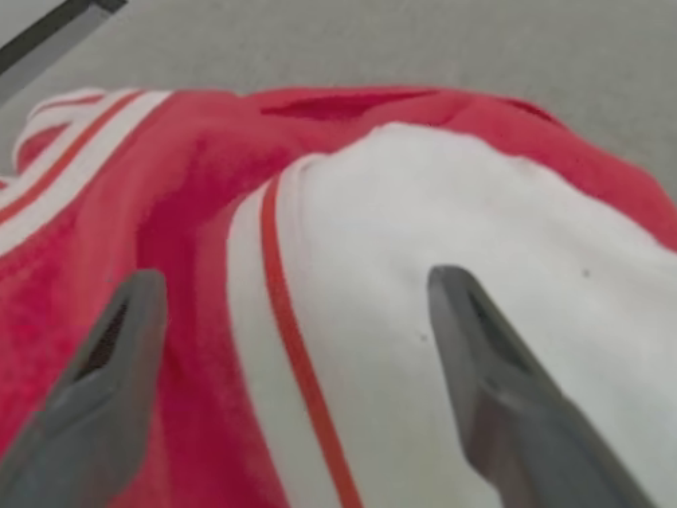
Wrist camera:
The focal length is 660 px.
1. what depth is point (306, 313) at
Use mm. Roughly is fine.
About 138 millimeters.
2. With point (254, 375) as zero, what's the depth of point (611, 47) in mm? Roughly is fine.
About 158 millimeters.
3. What's the distance to point (554, 442) from the camera position in mm? Roughly is fine.
About 75 millimeters.
4. Depth reading at point (313, 360) in mm? Roughly is fine.
About 135 millimeters.
5. Estimate how far from the lens point (460, 27) is. Use mm. Roughly is fine.
About 294 millimeters.
6. What's the depth to point (214, 421) in mm? Roughly is fine.
About 133 millimeters.
